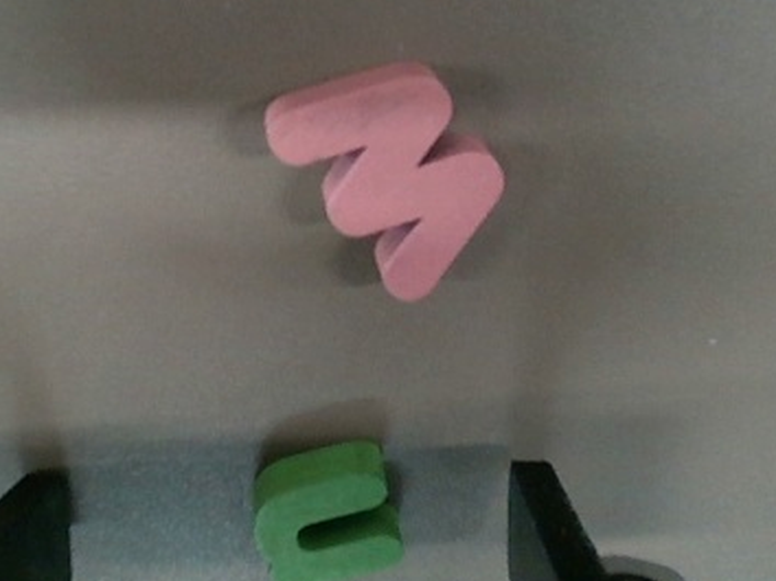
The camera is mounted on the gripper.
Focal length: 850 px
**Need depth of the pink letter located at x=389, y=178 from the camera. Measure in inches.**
4.7

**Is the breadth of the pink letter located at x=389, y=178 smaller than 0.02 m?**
nope

